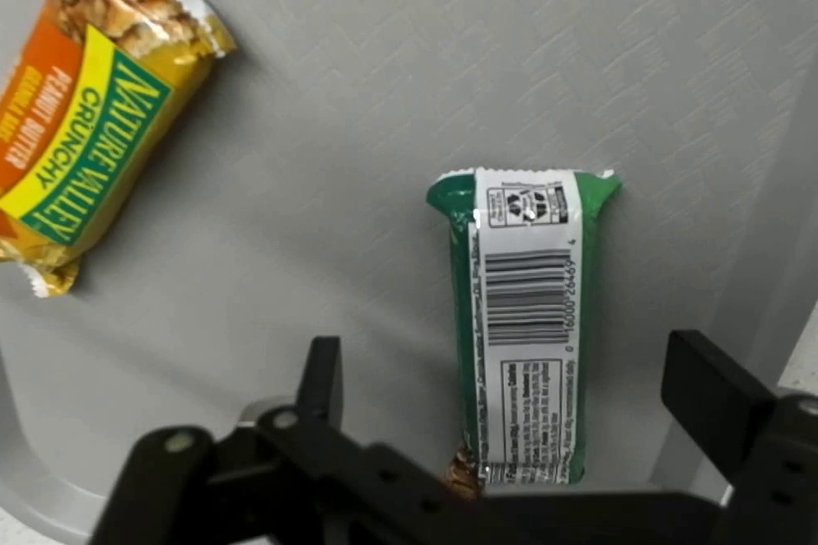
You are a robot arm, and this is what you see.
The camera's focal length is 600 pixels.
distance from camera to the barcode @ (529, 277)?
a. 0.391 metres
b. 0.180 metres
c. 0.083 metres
b
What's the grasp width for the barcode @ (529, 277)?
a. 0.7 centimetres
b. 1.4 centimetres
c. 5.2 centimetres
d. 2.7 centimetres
d
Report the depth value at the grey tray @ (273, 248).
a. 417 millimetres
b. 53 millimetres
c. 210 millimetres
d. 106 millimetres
c
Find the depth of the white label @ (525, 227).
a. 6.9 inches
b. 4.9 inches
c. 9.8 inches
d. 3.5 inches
a
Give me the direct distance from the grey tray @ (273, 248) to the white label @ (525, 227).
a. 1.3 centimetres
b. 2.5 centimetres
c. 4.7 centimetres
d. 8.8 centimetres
d
